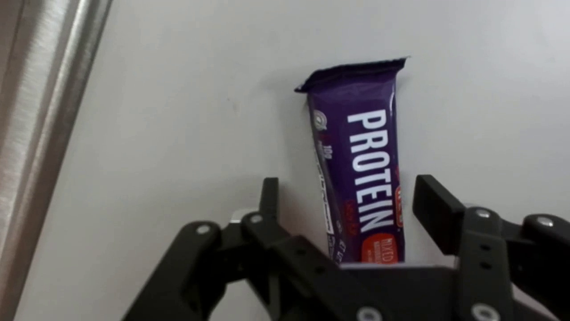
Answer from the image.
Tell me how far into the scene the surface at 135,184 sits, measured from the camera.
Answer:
6.7 inches.
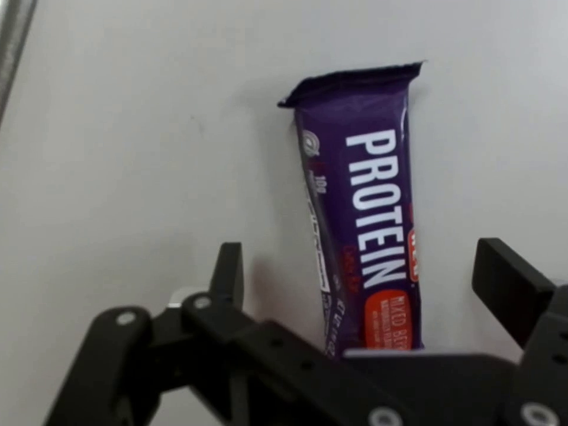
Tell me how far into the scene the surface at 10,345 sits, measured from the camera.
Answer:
7.6 inches.
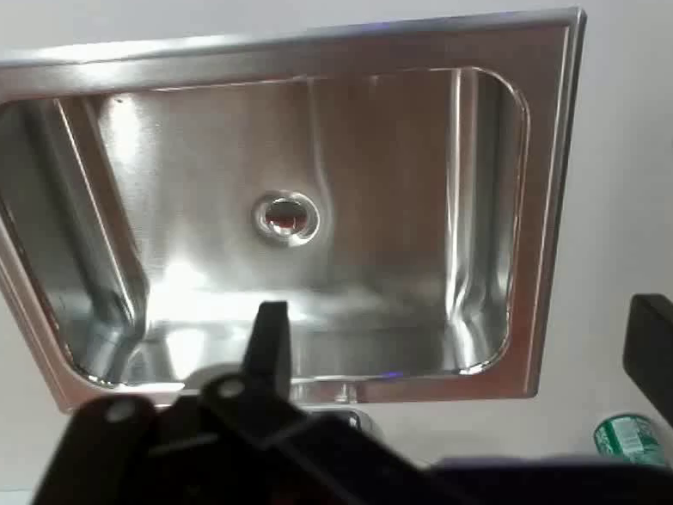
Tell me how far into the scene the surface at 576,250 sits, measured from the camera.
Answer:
20.3 inches.
